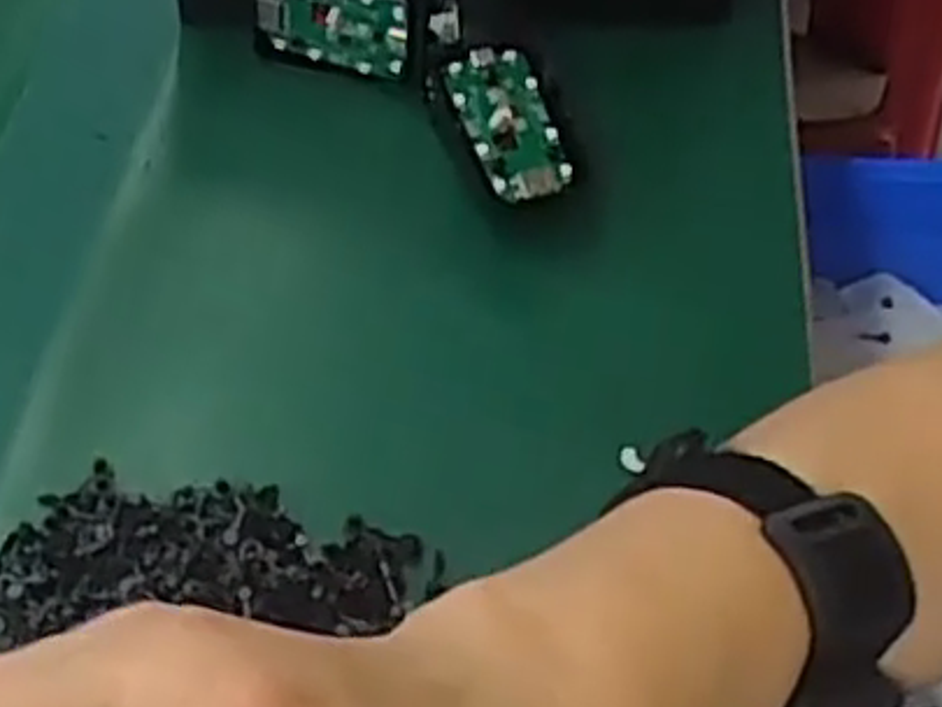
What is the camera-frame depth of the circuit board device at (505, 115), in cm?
49.4
